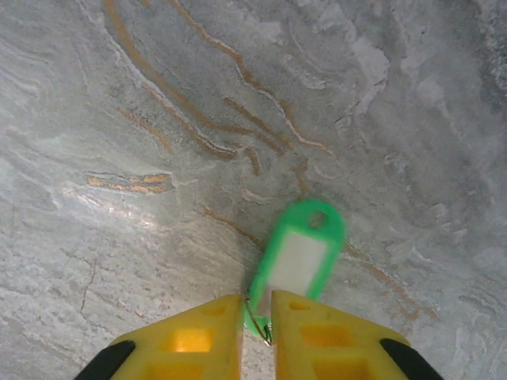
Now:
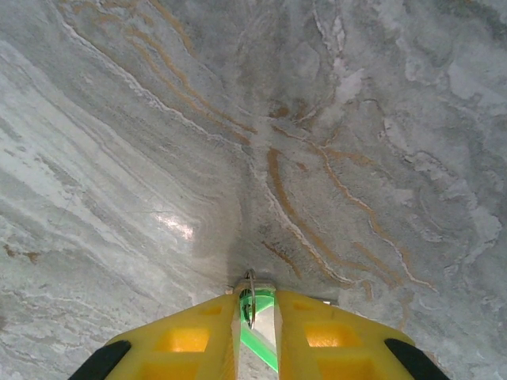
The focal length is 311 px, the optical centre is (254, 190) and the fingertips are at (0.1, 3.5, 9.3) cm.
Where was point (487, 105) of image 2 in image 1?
out of view
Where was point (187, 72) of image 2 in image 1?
out of view
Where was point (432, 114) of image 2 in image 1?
out of view
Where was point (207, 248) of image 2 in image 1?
[54, 124]
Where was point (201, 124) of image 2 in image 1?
out of view
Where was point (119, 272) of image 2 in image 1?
out of view
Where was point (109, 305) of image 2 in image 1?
out of view
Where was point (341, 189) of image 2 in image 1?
[195, 28]
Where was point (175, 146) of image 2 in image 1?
out of view
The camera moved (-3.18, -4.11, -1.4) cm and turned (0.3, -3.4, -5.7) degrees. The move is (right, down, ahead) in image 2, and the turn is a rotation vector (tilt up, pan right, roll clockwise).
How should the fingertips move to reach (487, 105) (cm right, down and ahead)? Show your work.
In image 1: out of view, so can't triangulate
Estimated depth ~ 8.4 cm
Right of the camera = (x - centre x) * depth / focal length = (487 - 254) * 8.4 / 311 = 6.3 cm
Down from the camera = (y - centre y) * depth / focal length = (105 - 190) * 8.4 / 311 = -2.3 cm
Offset = (right, down, depth) - fingertips = (6.3, -2.3, 8.4) - (0.1, 3.5, 9.3) = (6.2, -5.8, -0.9) cm
Between the fingers? no
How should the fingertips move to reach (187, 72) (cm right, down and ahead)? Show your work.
In image 1: out of view, so can't triangulate
Estimated depth ~ 8.4 cm
Right of the camera = (x - centre x) * depth / focal length = (187 - 254) * 8.4 / 311 = -1.8 cm
Down from the camera = (y - centre y) * depth / focal length = (72 - 190) * 8.4 / 311 = -3.2 cm
Offset = (right, down, depth) - fingertips = (-1.8, -3.2, 8.4) - (0.1, 3.5, 9.3) = (-1.9, -6.7, -0.9) cm
Between the fingers? no
